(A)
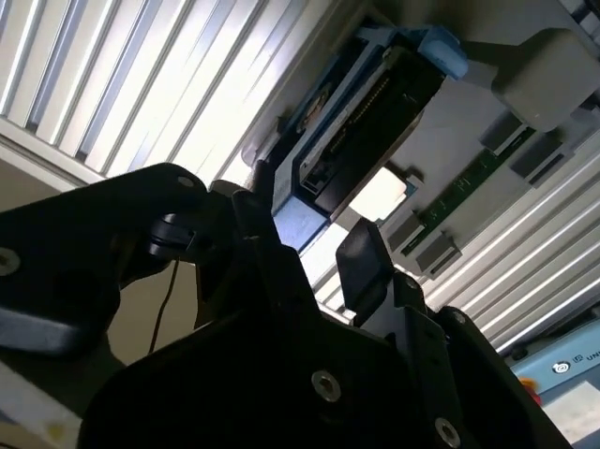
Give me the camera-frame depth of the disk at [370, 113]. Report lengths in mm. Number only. 136
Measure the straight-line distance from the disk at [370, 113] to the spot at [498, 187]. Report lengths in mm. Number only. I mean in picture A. 218
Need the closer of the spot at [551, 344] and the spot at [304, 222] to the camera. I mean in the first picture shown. spot at [304, 222]
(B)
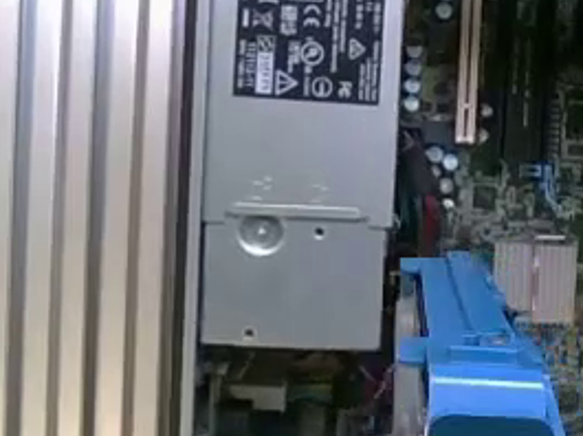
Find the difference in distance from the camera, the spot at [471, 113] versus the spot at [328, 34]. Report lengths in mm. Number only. 127
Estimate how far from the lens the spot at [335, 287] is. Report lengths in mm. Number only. 304
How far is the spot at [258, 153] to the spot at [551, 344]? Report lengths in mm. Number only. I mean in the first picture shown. 354
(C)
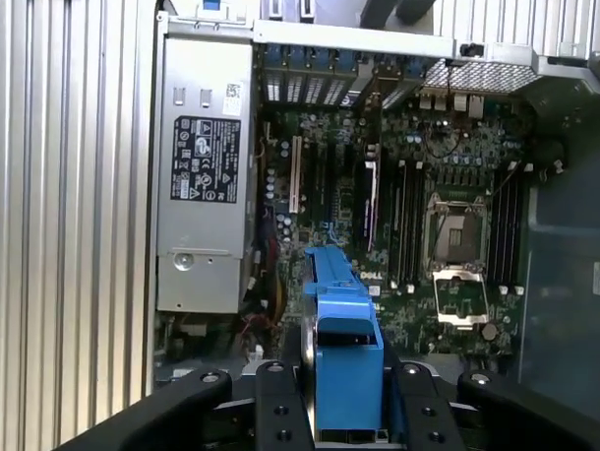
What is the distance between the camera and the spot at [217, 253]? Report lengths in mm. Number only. 298
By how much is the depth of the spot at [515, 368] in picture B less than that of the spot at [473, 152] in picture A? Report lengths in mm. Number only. 160
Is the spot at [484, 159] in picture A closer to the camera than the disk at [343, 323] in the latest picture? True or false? false
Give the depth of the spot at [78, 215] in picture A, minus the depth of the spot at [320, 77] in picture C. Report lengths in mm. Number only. -269
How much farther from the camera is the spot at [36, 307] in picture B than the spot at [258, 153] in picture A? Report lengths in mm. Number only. 192
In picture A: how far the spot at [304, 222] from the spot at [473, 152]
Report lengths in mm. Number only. 199
